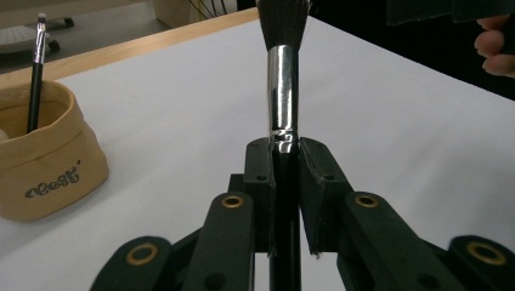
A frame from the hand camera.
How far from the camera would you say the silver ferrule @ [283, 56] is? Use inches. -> Roughly 3.7 in.
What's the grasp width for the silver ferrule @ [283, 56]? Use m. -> About 0.010 m across.
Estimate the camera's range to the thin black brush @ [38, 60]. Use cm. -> Looks like 19.4 cm.
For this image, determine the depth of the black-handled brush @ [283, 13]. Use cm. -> The black-handled brush @ [283, 13] sits about 9.4 cm away.
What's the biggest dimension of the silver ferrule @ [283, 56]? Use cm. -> I make the silver ferrule @ [283, 56] about 3.8 cm.
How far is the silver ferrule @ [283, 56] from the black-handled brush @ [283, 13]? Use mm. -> That's roughly 16 mm.
